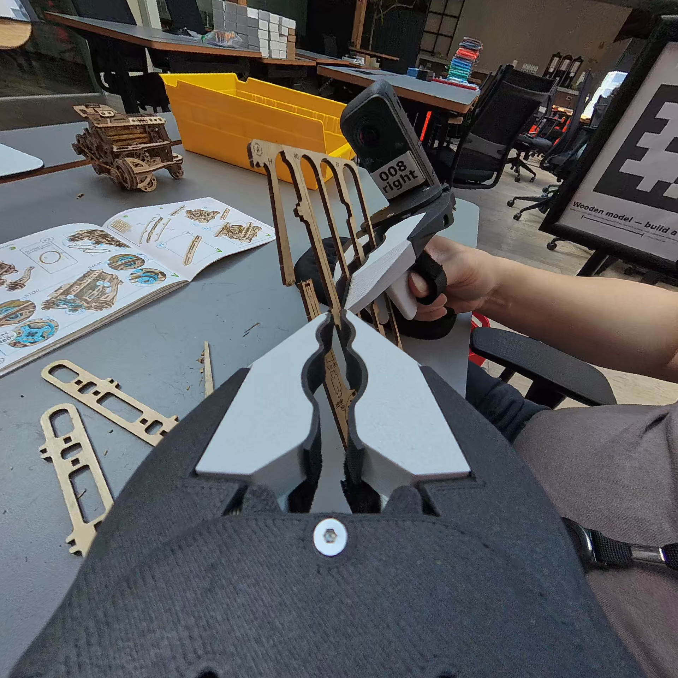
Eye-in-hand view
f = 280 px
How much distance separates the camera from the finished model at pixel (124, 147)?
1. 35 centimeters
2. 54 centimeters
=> 1
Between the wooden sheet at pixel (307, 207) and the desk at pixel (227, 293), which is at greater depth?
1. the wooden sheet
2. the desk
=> 2
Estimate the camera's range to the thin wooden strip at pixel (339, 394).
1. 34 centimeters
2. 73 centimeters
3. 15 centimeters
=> 3
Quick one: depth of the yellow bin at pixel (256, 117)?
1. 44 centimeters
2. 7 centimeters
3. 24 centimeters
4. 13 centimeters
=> 1
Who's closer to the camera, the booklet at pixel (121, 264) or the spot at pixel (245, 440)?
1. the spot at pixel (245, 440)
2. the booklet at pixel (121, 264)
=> 1
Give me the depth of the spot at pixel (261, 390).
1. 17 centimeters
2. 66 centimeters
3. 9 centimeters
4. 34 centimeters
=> 3
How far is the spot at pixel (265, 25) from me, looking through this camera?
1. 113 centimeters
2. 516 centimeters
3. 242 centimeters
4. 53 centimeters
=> 3
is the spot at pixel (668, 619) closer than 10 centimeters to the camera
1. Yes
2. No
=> 2
